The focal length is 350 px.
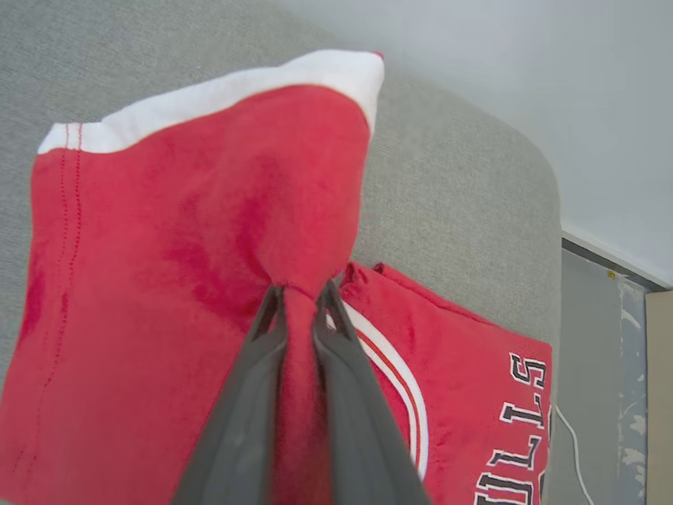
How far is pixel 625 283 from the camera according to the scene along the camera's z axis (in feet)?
2.930

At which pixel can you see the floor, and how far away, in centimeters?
(594, 351), 80.4 centimeters

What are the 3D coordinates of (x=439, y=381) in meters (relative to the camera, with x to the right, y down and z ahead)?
(0.067, 0.084, 0.222)

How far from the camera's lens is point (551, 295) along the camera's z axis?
0.336 m

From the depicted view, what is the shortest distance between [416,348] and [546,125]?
18.10 inches

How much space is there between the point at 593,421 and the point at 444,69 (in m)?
0.785

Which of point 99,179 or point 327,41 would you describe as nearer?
point 99,179

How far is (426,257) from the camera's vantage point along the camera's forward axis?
279 mm

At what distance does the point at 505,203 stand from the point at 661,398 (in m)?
0.890

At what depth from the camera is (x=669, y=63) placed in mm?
406

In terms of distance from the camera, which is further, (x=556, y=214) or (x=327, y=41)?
(x=556, y=214)

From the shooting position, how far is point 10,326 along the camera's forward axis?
0.543 feet

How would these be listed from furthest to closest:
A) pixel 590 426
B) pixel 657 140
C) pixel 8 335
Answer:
1. pixel 590 426
2. pixel 657 140
3. pixel 8 335

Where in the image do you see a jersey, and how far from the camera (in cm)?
(480, 392), 23.4 cm

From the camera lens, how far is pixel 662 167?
53.0cm

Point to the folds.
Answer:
(180,246)

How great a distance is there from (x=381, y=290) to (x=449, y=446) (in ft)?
0.360

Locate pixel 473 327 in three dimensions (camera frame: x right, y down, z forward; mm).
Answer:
(101, 56, 257)

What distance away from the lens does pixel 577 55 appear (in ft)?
1.397

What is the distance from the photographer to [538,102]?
49.3cm
